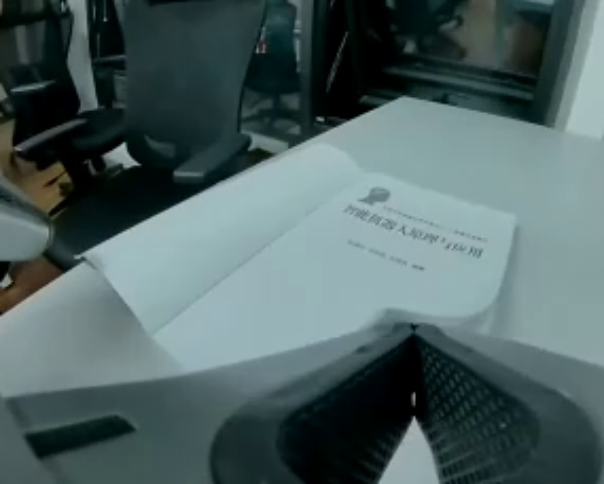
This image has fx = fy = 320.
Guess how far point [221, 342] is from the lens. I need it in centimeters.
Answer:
20.0 cm
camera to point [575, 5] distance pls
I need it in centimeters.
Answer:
48.6 cm
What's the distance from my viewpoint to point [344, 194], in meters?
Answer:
0.324 m
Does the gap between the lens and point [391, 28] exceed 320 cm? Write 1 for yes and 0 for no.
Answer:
0
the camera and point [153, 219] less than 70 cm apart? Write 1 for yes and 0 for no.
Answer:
1
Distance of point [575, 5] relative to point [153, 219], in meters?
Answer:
1.047 m
